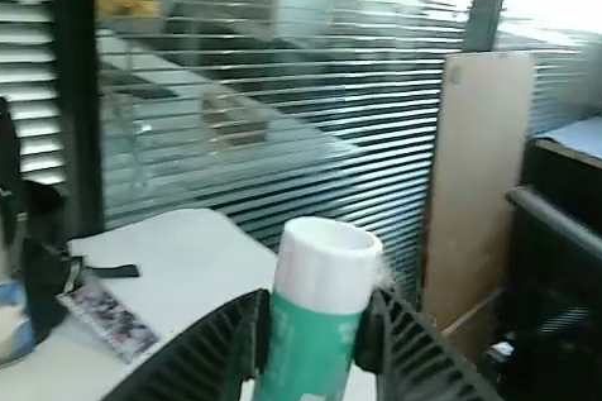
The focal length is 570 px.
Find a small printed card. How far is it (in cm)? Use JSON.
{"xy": [85, 299], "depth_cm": 58.6}
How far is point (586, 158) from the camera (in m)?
1.689
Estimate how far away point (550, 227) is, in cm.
63.1
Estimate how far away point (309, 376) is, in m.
0.130
